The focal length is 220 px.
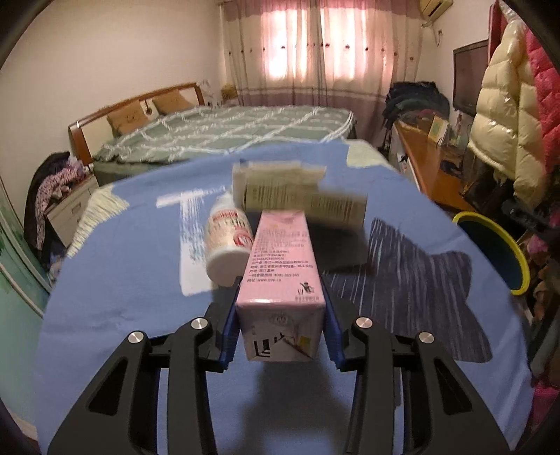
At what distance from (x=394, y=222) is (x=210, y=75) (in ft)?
11.727

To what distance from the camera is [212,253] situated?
0.533ft

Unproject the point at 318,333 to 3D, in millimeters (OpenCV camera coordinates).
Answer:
(19, 48, 91)

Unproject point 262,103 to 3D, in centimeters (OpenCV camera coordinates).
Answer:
(-23.1, -195.0, 289.9)

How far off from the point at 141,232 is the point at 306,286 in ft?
0.852

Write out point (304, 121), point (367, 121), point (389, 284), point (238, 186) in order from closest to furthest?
point (389, 284)
point (238, 186)
point (304, 121)
point (367, 121)

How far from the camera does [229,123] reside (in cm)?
161.0

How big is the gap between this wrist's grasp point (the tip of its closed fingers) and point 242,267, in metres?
0.050

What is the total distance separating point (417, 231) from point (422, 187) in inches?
24.49

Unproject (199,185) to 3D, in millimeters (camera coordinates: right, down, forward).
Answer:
(-132, -77, 342)

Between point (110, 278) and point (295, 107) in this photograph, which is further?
point (295, 107)

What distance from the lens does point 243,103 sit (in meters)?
2.992

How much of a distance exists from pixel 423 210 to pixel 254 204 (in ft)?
0.810

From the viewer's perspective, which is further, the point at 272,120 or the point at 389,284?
the point at 272,120

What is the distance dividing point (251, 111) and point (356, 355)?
2.371 m

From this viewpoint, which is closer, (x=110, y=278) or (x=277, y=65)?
(x=110, y=278)

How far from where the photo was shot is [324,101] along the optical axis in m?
2.555

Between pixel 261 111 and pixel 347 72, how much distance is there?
1430 millimetres

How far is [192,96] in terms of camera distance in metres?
2.402

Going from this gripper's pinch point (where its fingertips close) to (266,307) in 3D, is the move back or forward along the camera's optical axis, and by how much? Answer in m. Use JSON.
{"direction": "back", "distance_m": 0.043}

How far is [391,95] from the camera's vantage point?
6.427 ft

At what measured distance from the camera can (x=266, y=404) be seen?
0.111 metres

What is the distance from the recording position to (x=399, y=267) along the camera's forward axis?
0.193 meters

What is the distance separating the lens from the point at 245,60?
2.530 m

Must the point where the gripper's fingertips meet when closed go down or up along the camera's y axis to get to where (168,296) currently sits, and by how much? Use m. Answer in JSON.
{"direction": "down", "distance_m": 0.029}

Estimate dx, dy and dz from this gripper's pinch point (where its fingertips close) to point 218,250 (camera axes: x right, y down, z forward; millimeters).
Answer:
(-45, -19, 32)

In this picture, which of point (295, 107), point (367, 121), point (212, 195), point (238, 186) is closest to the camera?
point (238, 186)
